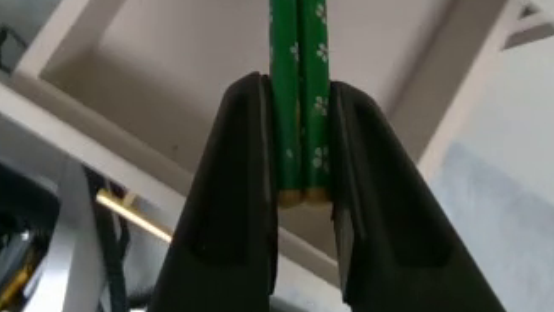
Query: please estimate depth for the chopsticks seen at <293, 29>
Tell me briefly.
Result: Roughly 13.5 cm from the viewpoint.
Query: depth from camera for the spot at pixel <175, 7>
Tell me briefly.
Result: Somewhere near 60.8 cm.
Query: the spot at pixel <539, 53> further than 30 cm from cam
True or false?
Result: True.
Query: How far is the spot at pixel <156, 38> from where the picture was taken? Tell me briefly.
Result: Maybe 60.6 cm.
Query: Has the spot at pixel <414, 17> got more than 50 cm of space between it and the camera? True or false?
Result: True.
